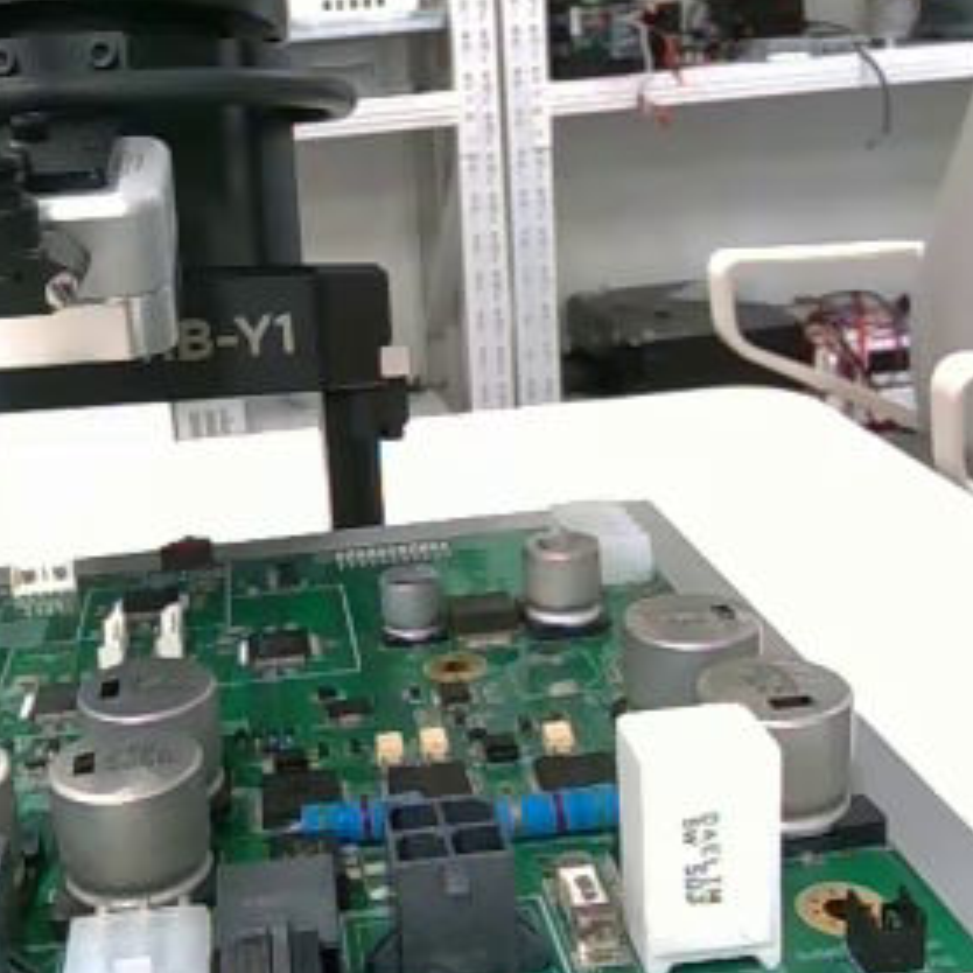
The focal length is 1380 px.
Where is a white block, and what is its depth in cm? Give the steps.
Position in the image: (701, 813)
Edge pixels: (696, 709), (705, 961)
Apparent size = sqrt((705 - 696)^2 + (961 - 709)^2) = 252 px
Actual size: about 2.7 cm
Distance = focal length * actual size / apparent size = 1380 * 2.7 / 252 = 14.8 cm
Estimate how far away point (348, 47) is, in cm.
249.6
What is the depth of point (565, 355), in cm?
284.0
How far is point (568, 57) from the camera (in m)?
2.543
